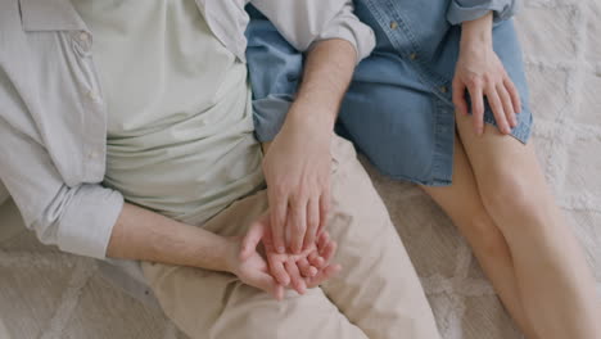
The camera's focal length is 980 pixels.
Input: Before I do anything, I need to know how wide the shirt cuff at x=89, y=221 is. [m] Digits only.
Output: 0.12
Input: camera to the shirt cuff at x=89, y=221 distance pls
[m] Digits only.
Output: 1.58
